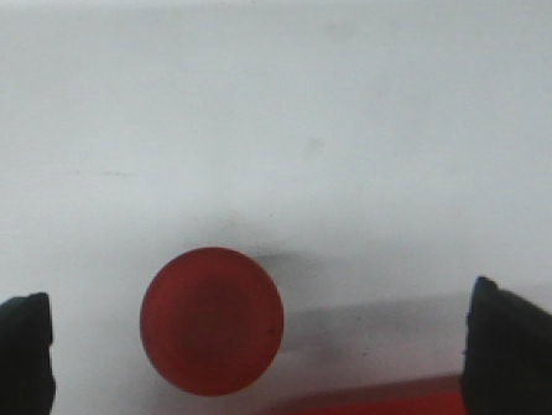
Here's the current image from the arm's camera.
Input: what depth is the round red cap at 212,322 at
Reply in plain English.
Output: Around 16.2cm.
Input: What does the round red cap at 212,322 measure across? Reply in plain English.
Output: Approximately 3.9cm.
